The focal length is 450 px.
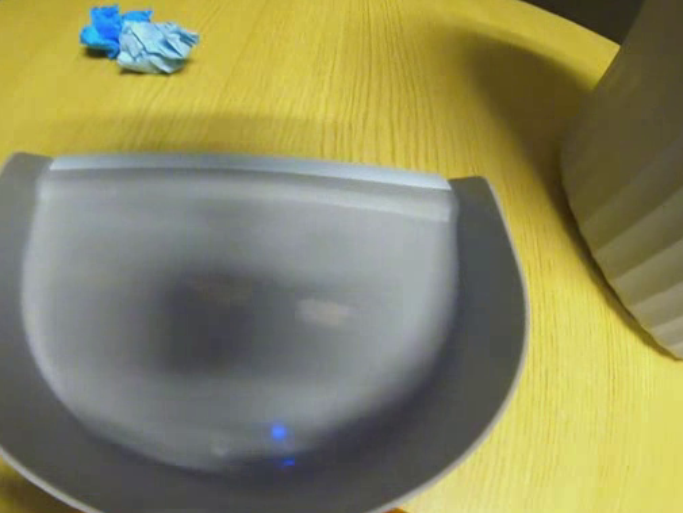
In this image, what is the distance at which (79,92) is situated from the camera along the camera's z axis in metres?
0.197

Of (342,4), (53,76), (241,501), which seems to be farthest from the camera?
(342,4)

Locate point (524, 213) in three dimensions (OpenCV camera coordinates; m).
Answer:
(0.093, -0.027, 0.206)

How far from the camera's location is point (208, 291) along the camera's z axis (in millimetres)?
147

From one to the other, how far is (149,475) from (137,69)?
0.752 ft

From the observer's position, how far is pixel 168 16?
25.0cm

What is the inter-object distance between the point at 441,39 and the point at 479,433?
0.302 metres

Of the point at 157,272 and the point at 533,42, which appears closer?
the point at 157,272

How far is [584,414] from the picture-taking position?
0.159 metres

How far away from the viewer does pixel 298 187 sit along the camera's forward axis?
0.172 meters

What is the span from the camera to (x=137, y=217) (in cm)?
15.5

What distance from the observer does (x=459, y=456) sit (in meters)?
0.102

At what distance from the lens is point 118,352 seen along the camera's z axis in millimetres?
130

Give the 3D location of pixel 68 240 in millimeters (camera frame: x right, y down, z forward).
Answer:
(-104, -10, 144)

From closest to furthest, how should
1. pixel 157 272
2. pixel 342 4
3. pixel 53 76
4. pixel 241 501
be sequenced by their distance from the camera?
pixel 241 501
pixel 157 272
pixel 53 76
pixel 342 4

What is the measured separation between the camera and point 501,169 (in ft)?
0.716

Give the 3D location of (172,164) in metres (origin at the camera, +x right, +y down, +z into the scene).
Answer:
(-0.065, -0.043, 0.161)

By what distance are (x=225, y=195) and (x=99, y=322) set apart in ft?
0.242

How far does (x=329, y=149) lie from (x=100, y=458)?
6.76 inches

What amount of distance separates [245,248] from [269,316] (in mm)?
31

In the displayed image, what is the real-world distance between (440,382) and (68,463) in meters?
0.122

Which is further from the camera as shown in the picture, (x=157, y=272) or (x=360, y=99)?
(x=360, y=99)

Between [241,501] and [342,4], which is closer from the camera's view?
[241,501]
